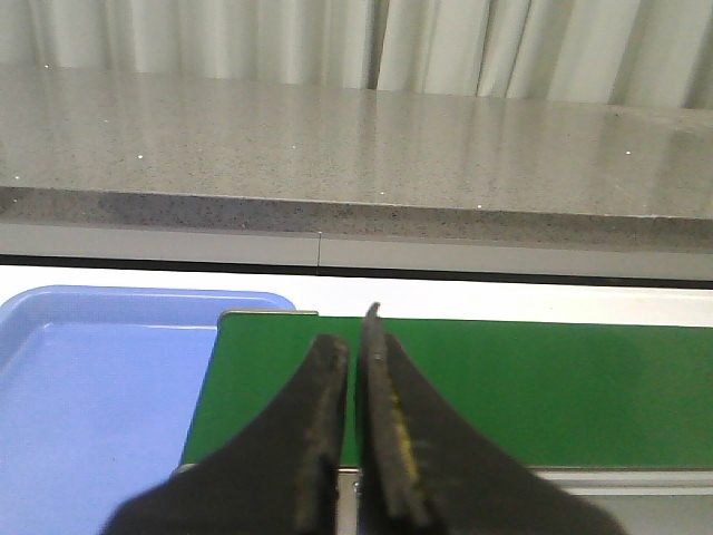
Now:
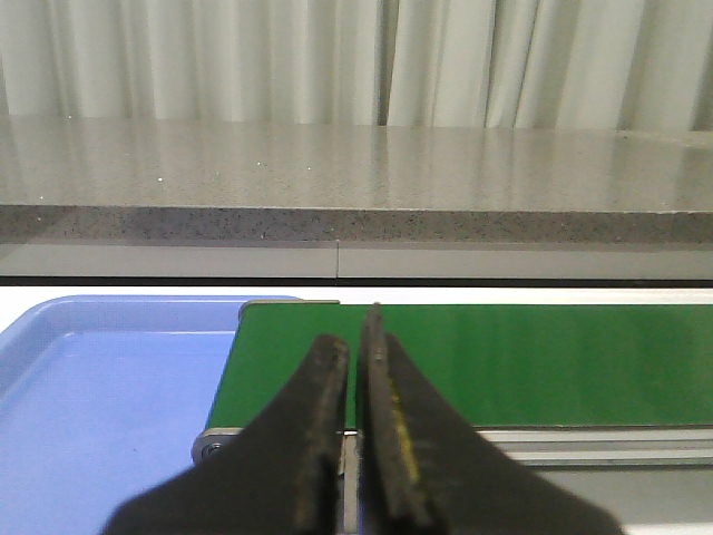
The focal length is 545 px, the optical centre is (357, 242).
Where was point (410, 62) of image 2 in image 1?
[403, 26]
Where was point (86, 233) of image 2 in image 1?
[64, 216]
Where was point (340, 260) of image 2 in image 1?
[321, 249]
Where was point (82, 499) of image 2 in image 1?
[63, 512]
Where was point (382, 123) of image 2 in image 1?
[372, 85]
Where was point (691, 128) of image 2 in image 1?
[683, 105]
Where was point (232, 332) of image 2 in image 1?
[212, 332]
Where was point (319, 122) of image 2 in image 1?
[307, 83]
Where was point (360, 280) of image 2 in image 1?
[341, 270]
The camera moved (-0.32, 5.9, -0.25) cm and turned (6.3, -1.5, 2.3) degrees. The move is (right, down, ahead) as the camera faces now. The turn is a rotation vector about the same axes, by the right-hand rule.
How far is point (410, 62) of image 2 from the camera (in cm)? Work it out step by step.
Same point in image 1: (403, 26)
Lens distortion: small
Without the rotation = (403, 26) rotated by (-6.3, 1.5, -2.3) degrees = (408, 90)
Shift in y = 90 - 62 = 28 px
Pixels from centre = 90 - 242 = -152 px
Depth = (focal length * move down - pixels from centre * move ahead) / shift = (545 * 5.9 - (-152) * (-0.25)) / 28 = (3215.5 - 38) / 28 = 3177.5 / 28 = 113.5 cm
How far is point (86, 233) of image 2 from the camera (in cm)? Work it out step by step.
Same point in image 1: (64, 216)
Lens distortion: small
Without the rotation = (64, 216) rotated by (-6.3, 1.5, -2.3) degrees = (82, 287)
Shift in y = 287 - 233 = 54 px
Pixels from centre = 287 - 242 = 45 px
Depth = (focal length * move down - pixels from centre * move ahead) / shift = (545 * 5.9 - 45 * (-0.25)) / 54 = (3215.5 - (-11.25)) / 54 = 3226.75 / 54 = 59.8 cm
